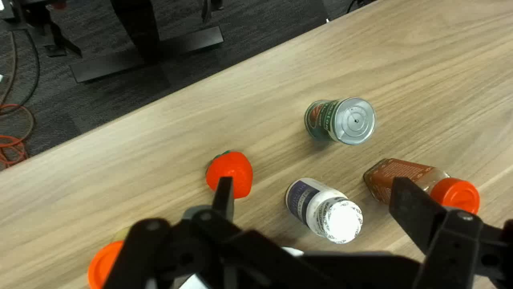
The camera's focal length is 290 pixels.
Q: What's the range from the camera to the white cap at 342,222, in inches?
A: I'd say 10.1 inches.
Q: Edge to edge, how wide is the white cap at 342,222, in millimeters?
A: Looks like 36 millimeters.
